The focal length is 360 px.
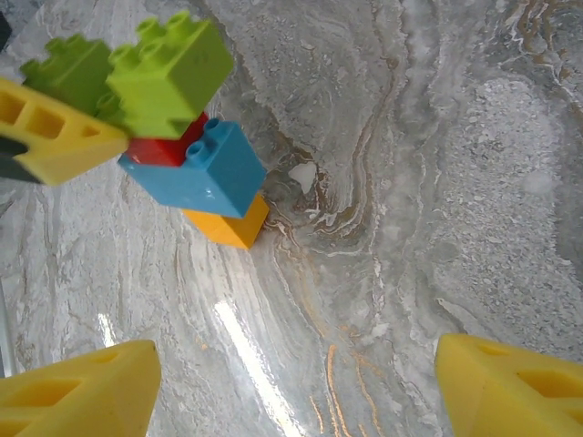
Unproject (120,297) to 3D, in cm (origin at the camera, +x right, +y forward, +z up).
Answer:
(-13.2, 27.2, -6.0)

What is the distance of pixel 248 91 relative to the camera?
0.276m

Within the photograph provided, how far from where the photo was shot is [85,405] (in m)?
0.064

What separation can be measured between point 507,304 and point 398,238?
0.194 feet

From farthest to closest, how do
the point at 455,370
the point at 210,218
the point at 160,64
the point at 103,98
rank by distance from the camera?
1. the point at 210,218
2. the point at 103,98
3. the point at 160,64
4. the point at 455,370

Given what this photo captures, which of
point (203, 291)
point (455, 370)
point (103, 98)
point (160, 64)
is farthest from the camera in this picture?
point (203, 291)

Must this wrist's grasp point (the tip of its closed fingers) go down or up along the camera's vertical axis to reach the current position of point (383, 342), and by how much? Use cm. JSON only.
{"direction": "down", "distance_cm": 2.8}

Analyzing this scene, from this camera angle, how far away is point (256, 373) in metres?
0.206

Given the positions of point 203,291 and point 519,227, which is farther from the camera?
point 203,291

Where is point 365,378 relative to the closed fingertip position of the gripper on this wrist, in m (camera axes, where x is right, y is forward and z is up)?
(0.036, 0.087, -0.046)

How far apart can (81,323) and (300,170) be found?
214 millimetres

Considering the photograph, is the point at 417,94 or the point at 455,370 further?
the point at 417,94

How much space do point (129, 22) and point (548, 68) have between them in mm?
396

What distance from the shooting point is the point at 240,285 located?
22.8cm

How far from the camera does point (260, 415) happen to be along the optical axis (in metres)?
0.198

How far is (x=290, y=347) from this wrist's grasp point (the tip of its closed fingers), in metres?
0.115

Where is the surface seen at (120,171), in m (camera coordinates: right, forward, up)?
(-0.154, 0.316, 0.042)

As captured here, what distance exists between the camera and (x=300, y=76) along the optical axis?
0.256 meters

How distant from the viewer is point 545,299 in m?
0.157

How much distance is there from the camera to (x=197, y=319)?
23.5 cm

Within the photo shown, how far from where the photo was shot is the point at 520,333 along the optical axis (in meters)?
0.157

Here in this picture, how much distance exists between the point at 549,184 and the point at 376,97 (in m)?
0.108

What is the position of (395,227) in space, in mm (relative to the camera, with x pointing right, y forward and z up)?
(57, 196, -5)

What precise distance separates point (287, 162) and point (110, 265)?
0.556ft

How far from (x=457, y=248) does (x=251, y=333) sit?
0.126m

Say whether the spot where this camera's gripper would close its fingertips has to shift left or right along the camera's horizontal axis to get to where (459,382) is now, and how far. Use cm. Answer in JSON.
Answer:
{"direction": "right", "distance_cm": 3.8}
